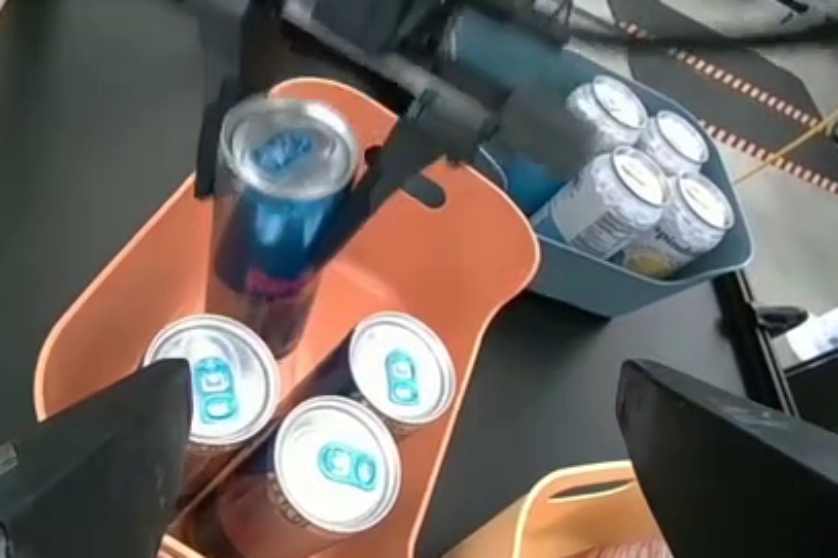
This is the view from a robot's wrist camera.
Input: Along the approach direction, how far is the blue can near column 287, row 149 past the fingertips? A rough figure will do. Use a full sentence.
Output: The forward offset of the blue can near column 287, row 149 from the gripper's fingertips along the approach axis is 147 millimetres.
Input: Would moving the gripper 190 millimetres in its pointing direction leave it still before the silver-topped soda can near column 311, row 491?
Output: no
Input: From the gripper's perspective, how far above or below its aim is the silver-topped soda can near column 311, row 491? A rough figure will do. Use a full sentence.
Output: Looking through the wrist camera, the vertical separation between the gripper's forward line and the silver-topped soda can near column 311, row 491 is 101 millimetres down.
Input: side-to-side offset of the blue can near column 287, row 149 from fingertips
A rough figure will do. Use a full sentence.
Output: The left/right displacement of the blue can near column 287, row 149 relative to the tool tip is 29 millimetres left.
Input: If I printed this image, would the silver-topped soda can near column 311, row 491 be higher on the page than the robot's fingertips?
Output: No.
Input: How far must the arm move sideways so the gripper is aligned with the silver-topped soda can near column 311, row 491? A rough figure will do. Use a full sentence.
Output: With respect to the gripper tips, the lateral displacement of the silver-topped soda can near column 311, row 491 is 20 millimetres left.
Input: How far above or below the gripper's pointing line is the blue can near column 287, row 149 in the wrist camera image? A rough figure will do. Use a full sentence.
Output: In the gripper frame, the blue can near column 287, row 149's up/down displacement from the approach line is 13 millimetres up.
